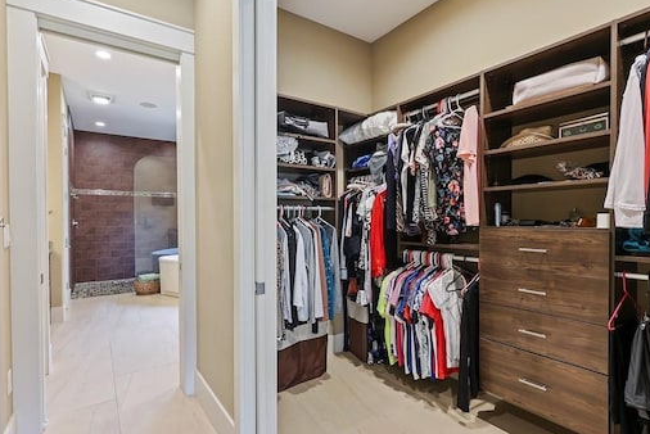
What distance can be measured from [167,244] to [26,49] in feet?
15.2

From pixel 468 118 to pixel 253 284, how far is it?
152cm

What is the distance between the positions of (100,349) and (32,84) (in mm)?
2165

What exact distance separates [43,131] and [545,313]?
3.11 m

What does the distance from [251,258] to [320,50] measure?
200 centimetres

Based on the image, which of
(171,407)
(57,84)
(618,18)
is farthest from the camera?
(57,84)

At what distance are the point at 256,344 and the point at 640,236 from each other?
176cm

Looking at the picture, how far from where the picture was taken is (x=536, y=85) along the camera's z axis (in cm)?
184

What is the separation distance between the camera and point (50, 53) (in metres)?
3.02

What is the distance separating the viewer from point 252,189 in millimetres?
1531

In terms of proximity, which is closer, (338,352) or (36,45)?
(36,45)

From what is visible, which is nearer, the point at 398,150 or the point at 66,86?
the point at 398,150

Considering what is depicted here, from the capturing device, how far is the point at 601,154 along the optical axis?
1836 mm

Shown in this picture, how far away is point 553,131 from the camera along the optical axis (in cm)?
197

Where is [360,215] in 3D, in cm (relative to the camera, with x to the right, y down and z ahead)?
(26, -1, 255)

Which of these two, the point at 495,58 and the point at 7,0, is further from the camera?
the point at 495,58

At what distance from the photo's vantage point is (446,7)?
2.46m

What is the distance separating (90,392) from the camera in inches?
85.1

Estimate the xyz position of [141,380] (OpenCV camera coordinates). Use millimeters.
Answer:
(-1271, 1138, 2342)

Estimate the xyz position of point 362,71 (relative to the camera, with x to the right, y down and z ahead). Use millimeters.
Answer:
(321, -1249, 3029)

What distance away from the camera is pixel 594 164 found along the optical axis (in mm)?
1790

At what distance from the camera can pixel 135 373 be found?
8.05ft

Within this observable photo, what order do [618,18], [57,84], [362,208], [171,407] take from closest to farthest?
[618,18]
[171,407]
[362,208]
[57,84]
